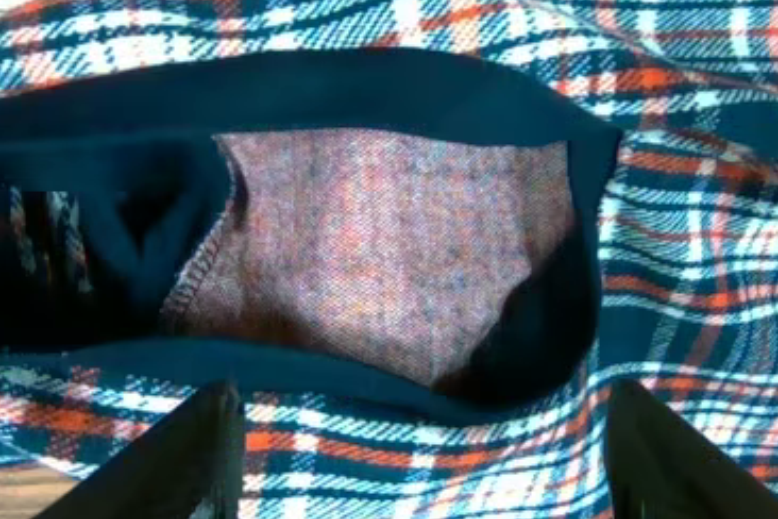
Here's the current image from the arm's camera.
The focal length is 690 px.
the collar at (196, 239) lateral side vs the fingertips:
left
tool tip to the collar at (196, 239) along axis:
3.1in
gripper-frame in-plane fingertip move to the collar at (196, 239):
left by 2.3in, down by 0.9in
